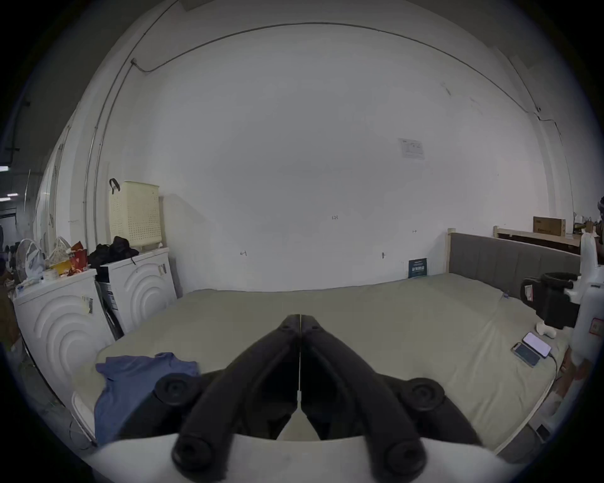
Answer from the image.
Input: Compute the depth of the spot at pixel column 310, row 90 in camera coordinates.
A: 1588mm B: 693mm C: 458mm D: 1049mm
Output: D
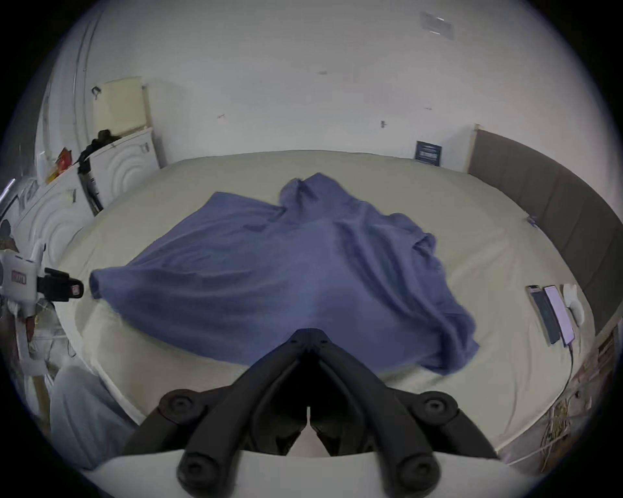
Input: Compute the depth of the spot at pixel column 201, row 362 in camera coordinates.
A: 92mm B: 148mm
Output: B
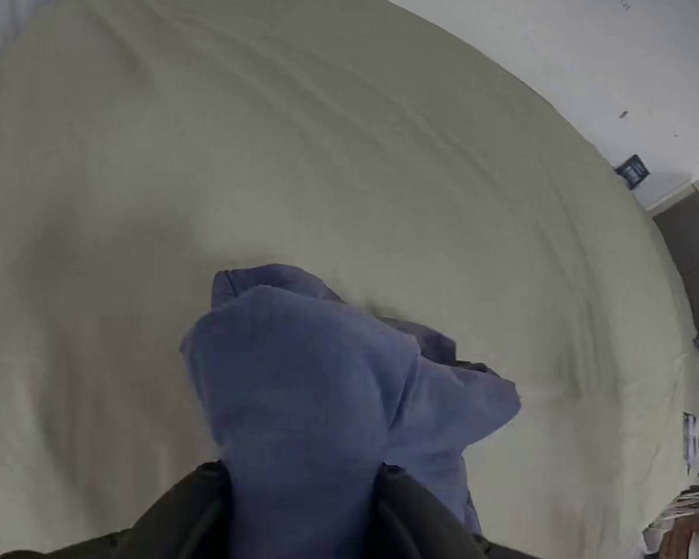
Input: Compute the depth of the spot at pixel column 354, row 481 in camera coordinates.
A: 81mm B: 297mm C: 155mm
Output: A
